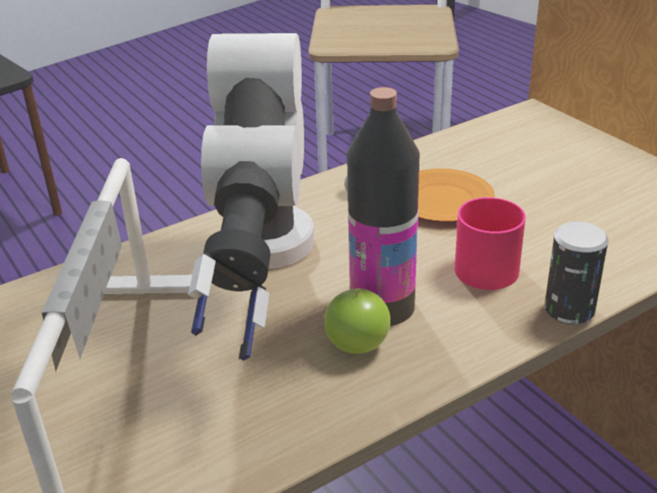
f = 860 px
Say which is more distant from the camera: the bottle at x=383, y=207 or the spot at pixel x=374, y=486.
The spot at pixel x=374, y=486

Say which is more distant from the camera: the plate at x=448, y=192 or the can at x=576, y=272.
The plate

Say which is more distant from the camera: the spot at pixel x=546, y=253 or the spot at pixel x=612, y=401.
The spot at pixel x=612, y=401

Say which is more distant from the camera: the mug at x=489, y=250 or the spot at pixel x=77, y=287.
The mug at x=489, y=250

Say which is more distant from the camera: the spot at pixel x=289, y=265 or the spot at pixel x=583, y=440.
The spot at pixel x=583, y=440

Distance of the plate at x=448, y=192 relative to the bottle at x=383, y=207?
0.39 m

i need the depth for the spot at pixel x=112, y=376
1.06 m

